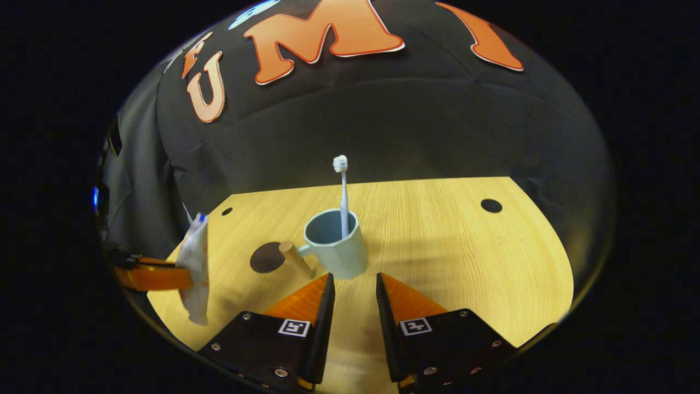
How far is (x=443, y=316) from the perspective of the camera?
70 mm

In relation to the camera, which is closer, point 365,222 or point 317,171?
point 365,222

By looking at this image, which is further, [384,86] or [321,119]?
[321,119]

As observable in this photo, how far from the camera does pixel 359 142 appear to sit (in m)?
0.413

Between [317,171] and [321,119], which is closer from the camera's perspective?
[321,119]

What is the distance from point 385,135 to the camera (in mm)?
385

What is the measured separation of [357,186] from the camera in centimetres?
47.9

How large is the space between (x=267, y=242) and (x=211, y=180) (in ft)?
1.918

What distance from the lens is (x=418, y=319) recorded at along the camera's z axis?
2.82 inches

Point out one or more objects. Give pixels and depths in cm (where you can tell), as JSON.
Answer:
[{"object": "desktop", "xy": [437, 241], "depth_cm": 26.2}, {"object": "toothbrush", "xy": [344, 212]}, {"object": "cup", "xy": [336, 246], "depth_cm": 20.0}, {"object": "coaster", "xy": [267, 257], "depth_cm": 32.6}]

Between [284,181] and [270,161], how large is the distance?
0.089 metres

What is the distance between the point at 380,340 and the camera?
0.157 m

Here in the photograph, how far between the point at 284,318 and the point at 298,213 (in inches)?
14.80

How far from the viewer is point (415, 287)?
208 mm

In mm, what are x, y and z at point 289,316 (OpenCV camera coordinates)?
(-33, 67, 84)

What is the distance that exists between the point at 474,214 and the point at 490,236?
0.068 m

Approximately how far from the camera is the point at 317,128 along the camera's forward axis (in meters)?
0.408

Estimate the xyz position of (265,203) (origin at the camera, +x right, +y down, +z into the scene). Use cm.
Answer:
(-25.9, -3.7, 53.4)
